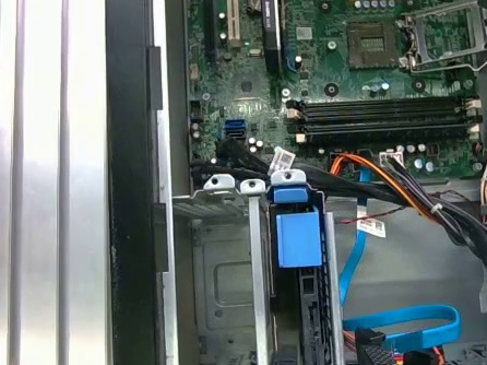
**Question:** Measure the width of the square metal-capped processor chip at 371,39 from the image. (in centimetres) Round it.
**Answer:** 4

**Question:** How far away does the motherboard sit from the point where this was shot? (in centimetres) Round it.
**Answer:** 37

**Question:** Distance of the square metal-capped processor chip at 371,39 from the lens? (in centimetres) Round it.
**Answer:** 38

